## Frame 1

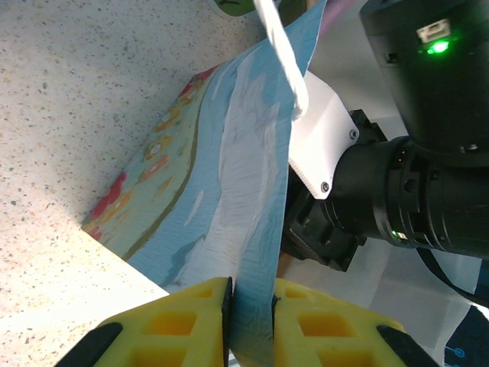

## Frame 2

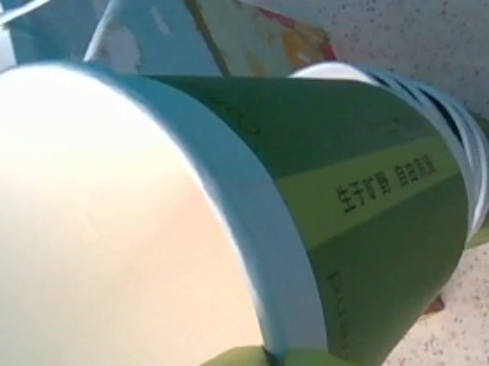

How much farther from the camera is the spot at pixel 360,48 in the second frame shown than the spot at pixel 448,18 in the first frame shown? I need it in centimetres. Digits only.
39.6

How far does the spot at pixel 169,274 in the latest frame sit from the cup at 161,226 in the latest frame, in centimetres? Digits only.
1.2

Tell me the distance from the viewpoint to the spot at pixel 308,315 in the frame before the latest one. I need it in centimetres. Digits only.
6.9

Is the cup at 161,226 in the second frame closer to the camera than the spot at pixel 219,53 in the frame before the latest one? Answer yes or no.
yes

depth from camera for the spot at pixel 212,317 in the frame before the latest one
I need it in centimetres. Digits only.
6.5

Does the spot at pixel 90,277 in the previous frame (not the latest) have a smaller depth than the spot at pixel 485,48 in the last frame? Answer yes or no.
yes

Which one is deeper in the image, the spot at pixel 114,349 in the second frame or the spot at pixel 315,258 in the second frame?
spot at pixel 114,349 in the second frame

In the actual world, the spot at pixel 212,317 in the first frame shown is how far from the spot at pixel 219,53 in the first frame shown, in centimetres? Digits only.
35.9

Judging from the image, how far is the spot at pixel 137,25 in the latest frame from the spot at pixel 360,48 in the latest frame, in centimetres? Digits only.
19.5

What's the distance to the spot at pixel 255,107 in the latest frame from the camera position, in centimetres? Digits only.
11.4

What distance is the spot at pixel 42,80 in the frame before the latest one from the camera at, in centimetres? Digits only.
25.9

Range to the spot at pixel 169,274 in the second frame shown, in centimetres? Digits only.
16.8

